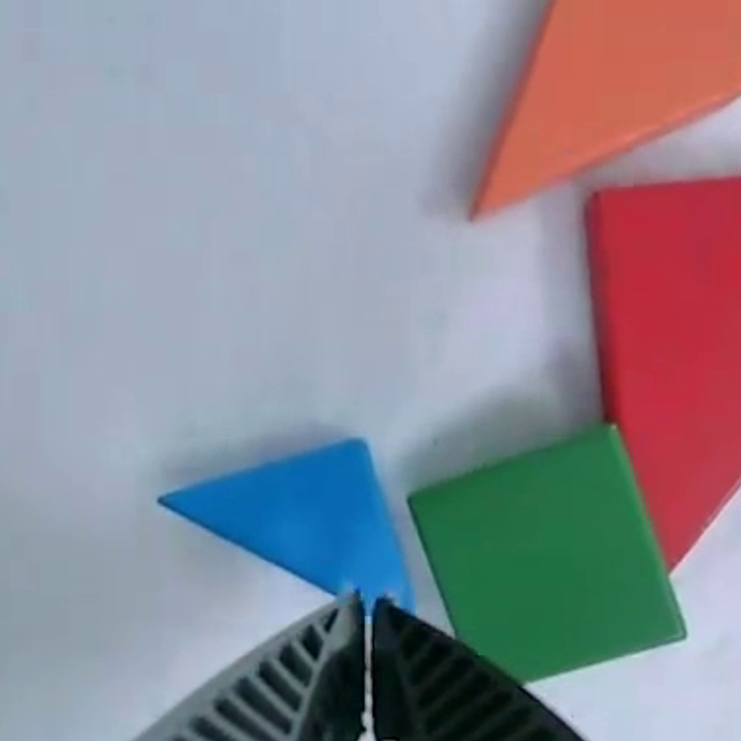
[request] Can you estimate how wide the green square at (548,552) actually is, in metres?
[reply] 0.033 metres
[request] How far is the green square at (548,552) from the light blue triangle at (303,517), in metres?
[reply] 0.038 metres
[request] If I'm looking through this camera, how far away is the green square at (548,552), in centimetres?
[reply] 13.4 centimetres
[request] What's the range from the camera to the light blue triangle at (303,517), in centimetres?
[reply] 13.4 centimetres
